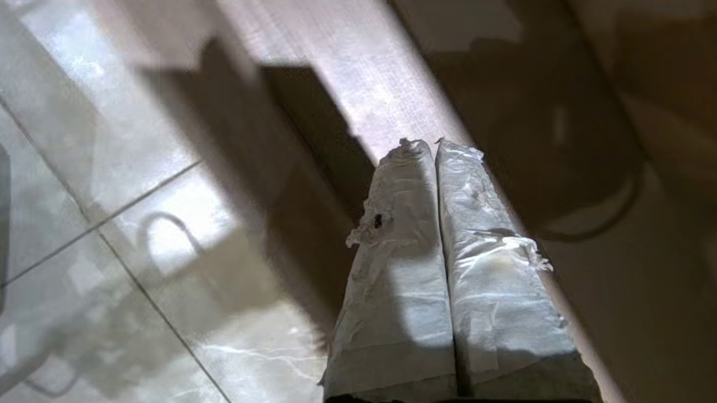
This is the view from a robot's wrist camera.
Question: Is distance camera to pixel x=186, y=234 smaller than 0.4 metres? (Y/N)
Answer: N

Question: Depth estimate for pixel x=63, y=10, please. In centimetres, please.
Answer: That's 54.7 centimetres.

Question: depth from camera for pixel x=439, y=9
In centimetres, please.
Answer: Roughly 35.1 centimetres.

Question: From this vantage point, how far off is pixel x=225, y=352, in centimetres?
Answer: About 61.4 centimetres.

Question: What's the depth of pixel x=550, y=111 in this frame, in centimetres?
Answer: Around 36.3 centimetres.

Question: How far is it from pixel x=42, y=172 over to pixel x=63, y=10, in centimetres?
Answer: That's roughly 17.3 centimetres.

